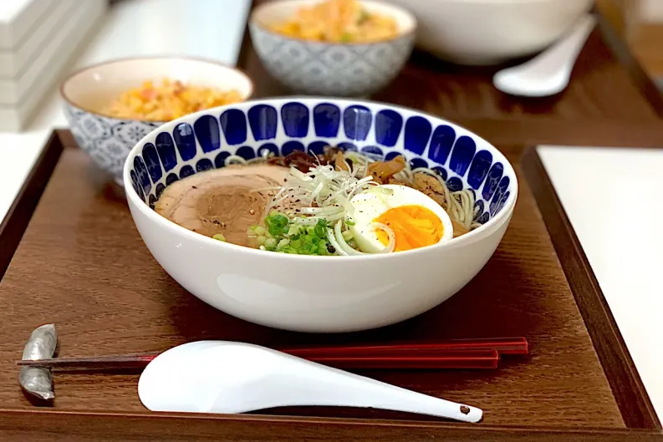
[request] What's the z-distance of the sliced chashu pork from the camera? [millimetres] Number only.
[reply] 735
[request] How far is the white spoon on tray seen at (269, 383) from me, looking through this camera? [millimetres] Number only.
[reply] 624
[request] What's the distance from my viewpoint to the point at (33, 206)? [millimetres] Number only.
[reply] 810
[request] depth check: the point at (627, 300) vs the point at (346, 7), which is farther
[reply] point at (346, 7)
[request] I'd like the distance from the camera to the point at (558, 120). [millimetres] Number only.
[reply] 958
